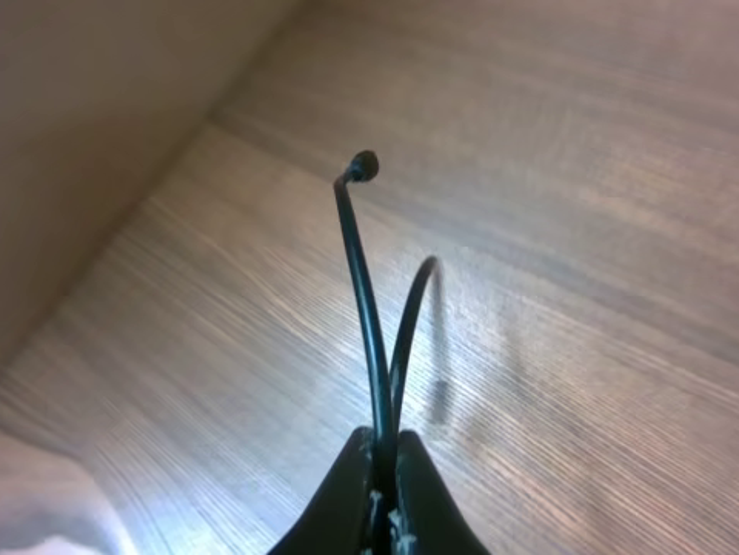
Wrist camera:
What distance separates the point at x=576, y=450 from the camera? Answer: About 28 centimeters.
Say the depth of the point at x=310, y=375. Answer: The camera is 35 centimeters from the point at x=310, y=375.
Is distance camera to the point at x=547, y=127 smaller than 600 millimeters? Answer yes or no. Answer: yes
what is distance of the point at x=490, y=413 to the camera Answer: I'd estimate 30 centimeters.
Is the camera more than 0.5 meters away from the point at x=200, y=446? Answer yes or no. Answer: no
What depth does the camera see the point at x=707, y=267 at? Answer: I'd say 29 centimeters.
